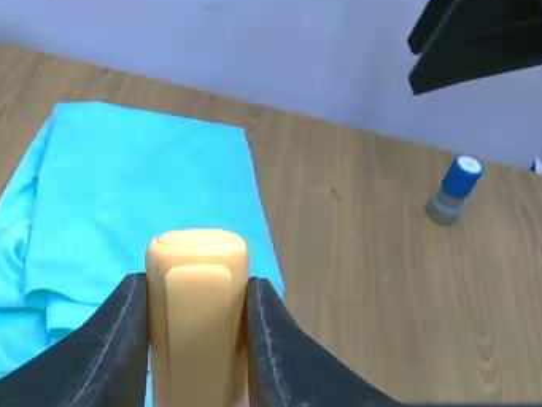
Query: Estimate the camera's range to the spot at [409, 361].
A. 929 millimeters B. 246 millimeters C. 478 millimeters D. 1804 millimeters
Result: C
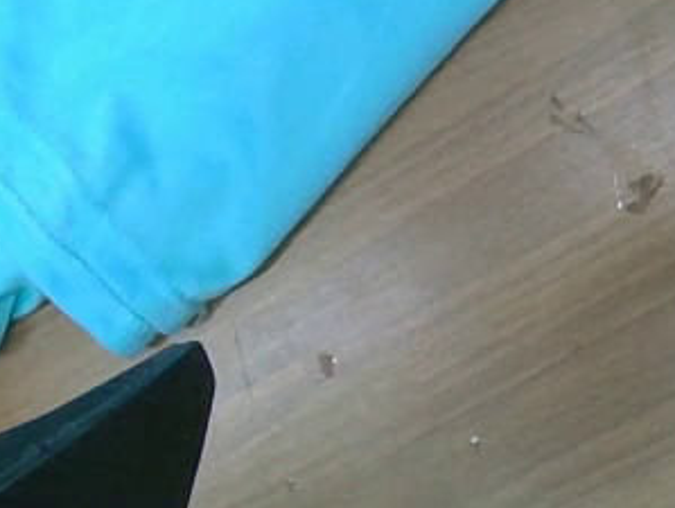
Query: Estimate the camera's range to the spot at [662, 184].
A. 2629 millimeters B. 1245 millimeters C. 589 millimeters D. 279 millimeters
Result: D
